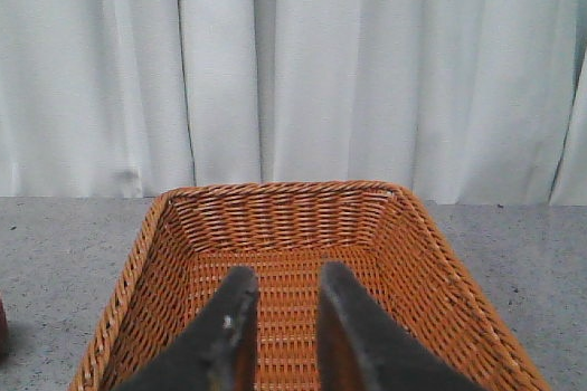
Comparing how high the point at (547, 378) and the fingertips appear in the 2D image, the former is lower.
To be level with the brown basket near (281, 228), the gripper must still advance 38.0 cm.
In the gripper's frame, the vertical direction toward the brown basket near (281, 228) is down.
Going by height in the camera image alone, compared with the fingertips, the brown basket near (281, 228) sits higher.
